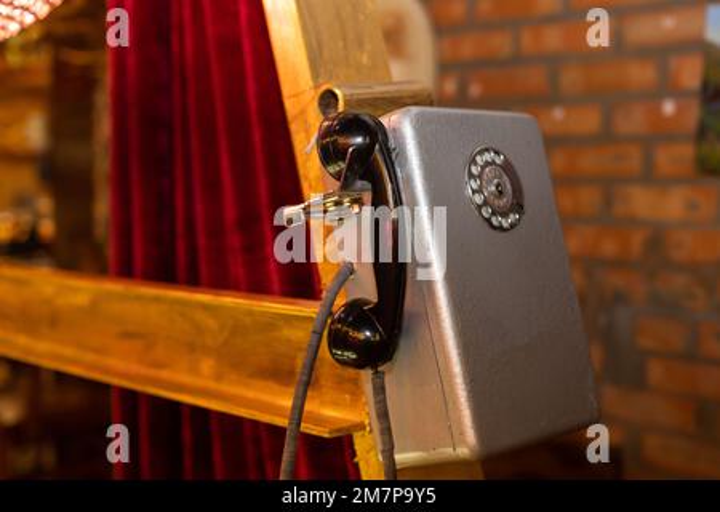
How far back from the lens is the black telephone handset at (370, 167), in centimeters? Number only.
119.0
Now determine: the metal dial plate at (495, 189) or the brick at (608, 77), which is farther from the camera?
brick
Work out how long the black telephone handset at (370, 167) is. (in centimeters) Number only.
25.3
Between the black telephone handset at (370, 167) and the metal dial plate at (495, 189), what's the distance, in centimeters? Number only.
13.6
